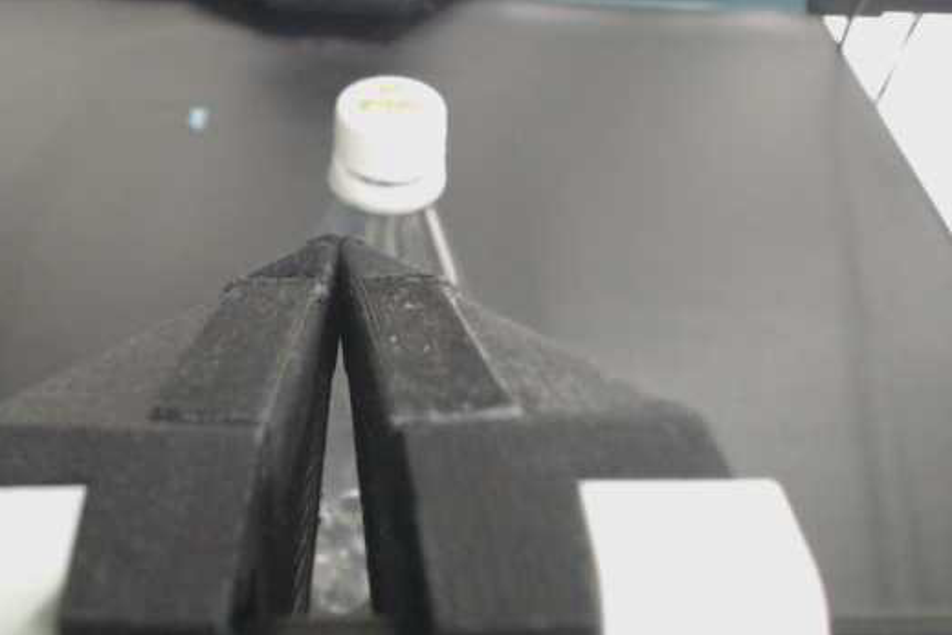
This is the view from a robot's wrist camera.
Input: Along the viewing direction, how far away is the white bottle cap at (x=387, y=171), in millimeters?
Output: 306
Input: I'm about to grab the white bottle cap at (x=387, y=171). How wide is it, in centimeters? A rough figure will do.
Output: 3
